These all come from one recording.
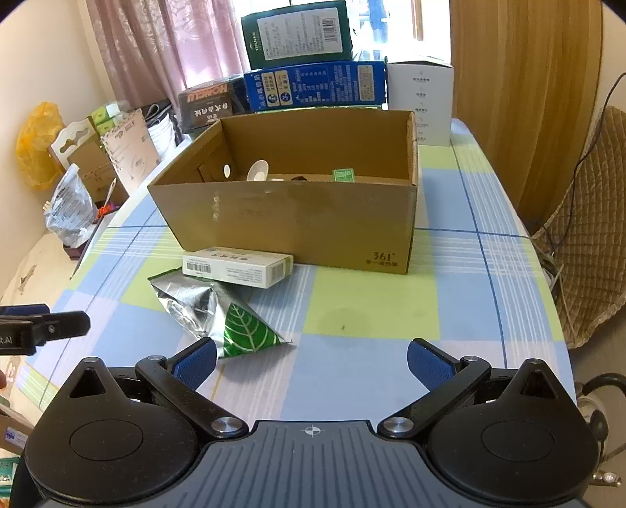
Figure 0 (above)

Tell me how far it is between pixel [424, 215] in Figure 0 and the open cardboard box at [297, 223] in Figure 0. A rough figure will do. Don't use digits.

eight inches

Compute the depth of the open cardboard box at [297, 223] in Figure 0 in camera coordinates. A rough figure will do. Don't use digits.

thirteen inches

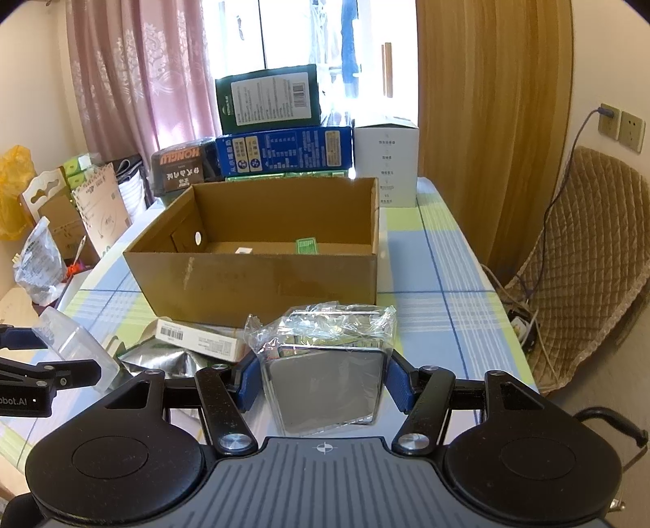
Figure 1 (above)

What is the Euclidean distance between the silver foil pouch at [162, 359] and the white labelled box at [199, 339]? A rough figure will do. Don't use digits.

two inches

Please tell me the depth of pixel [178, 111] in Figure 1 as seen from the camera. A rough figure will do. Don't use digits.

fifty-four inches

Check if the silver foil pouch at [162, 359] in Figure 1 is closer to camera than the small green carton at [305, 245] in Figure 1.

yes

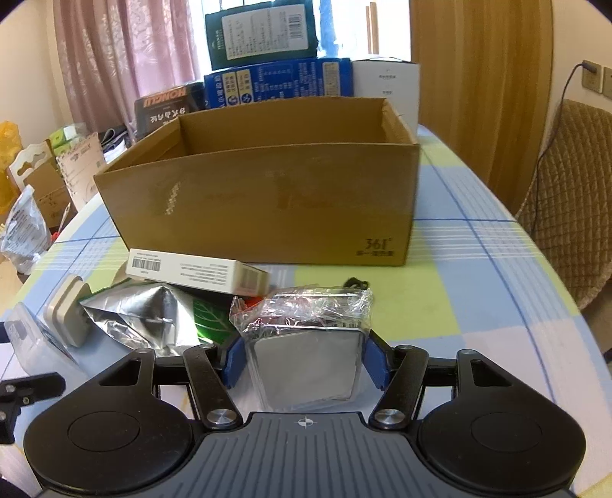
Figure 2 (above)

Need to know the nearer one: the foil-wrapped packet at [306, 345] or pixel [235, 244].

the foil-wrapped packet at [306, 345]

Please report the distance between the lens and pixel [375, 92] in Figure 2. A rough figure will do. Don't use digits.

eighteen inches

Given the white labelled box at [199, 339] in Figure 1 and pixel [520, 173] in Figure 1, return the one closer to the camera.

the white labelled box at [199, 339] in Figure 1

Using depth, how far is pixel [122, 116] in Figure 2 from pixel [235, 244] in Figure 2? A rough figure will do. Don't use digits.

sixty-six inches

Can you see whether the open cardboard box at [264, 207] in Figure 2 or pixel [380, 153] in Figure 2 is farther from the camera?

the open cardboard box at [264, 207] in Figure 2

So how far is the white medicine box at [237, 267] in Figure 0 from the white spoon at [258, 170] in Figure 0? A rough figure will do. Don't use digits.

eight inches

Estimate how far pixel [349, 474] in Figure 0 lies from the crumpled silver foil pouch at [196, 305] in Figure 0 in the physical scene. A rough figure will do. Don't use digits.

twelve inches

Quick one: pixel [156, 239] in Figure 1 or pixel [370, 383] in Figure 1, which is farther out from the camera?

pixel [156, 239] in Figure 1

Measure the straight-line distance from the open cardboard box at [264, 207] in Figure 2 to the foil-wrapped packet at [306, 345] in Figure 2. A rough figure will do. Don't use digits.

six inches

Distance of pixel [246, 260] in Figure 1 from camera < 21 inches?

yes

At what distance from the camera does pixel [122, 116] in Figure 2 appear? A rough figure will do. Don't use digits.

fifty-one inches

